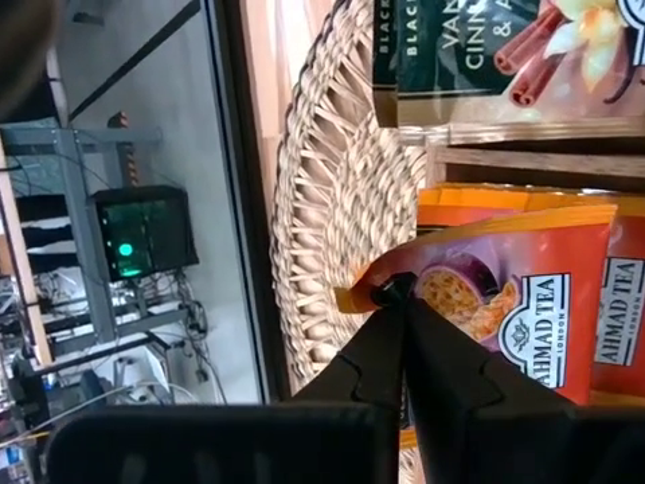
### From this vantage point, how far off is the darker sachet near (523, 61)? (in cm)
9.5

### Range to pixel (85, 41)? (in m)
3.345

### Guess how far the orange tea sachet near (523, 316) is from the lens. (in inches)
4.0

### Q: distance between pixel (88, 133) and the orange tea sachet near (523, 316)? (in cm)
297.8

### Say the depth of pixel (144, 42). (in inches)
100.6

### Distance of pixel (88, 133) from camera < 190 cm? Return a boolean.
False

